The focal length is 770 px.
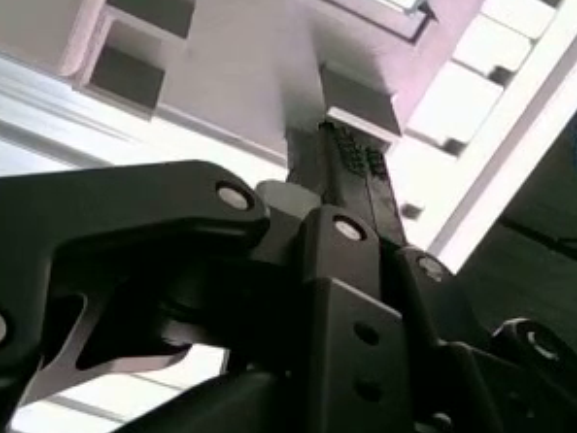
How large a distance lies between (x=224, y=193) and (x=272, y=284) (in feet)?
0.054

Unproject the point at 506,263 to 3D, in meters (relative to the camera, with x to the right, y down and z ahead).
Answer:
(0.412, 0.089, 1.461)

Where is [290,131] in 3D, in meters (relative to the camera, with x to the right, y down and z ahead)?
(0.001, -0.039, 0.352)

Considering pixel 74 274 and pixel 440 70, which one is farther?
pixel 440 70

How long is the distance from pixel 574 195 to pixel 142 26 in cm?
125.2

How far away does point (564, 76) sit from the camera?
350 millimetres

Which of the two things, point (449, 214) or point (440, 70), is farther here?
point (449, 214)

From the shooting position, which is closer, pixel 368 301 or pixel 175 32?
pixel 368 301

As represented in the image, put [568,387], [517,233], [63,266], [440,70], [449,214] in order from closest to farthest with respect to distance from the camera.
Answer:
[63,266] < [568,387] < [440,70] < [449,214] < [517,233]

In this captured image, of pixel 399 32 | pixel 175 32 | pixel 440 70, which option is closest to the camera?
pixel 175 32

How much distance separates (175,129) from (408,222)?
0.412 ft

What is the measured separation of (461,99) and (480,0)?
0.049 m

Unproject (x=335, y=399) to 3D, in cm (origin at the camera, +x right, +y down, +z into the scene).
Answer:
(0.5, 2.0, 8.3)

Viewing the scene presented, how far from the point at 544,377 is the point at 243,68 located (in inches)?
9.59

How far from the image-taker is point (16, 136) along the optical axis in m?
0.358

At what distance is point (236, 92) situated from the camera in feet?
1.123

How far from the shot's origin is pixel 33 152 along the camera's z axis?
362 millimetres

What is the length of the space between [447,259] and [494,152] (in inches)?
2.52

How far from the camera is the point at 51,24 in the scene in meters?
0.179

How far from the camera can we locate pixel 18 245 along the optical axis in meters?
0.088

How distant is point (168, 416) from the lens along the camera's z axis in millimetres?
80

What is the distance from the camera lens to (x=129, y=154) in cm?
36.6

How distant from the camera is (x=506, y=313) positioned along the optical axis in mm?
1529
